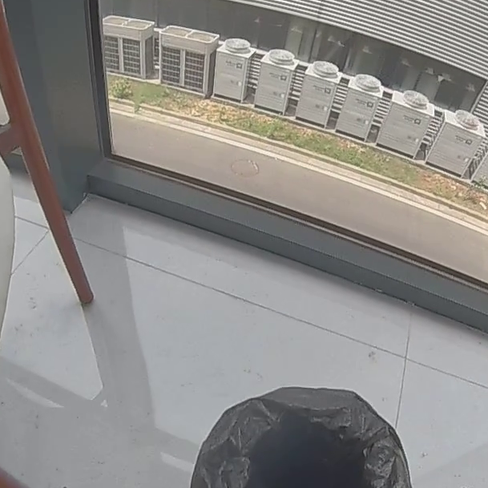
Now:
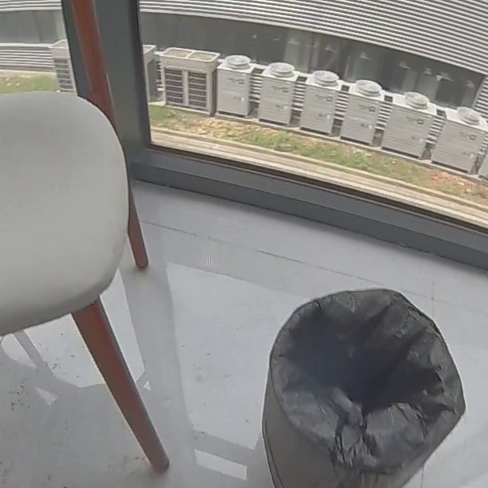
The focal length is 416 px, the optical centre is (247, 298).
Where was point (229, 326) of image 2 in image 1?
[174, 381]
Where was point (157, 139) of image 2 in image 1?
[121, 147]
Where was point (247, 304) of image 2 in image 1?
[197, 355]
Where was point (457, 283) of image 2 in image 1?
[433, 339]
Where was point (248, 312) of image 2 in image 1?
[196, 366]
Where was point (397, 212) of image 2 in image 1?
[377, 255]
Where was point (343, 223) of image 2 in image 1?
[315, 263]
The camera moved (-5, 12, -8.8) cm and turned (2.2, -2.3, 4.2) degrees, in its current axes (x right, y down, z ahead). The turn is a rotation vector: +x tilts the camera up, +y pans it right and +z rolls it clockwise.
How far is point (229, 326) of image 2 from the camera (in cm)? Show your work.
In image 1: (174, 381)
Lens distortion: small
Corrected for the turn = (174, 381) rotated by (-2.2, 2.3, -4.2) degrees = (197, 402)
Shift in y = 402 - 326 = 76 px
Pixels from centre = 402 - 298 = 104 px
Depth = (focal length * move down - pixels from centre * move ahead) / shift = (416 * 12 - 104 * (-8.8)) / 76 = (4992 - (-915.2)) / 76 = 5907.2 / 76 = 77.7 cm
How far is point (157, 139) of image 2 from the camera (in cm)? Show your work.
In image 1: (121, 147)
Lens distortion: too large to triangulate
Depth by eye: about 100.7 cm
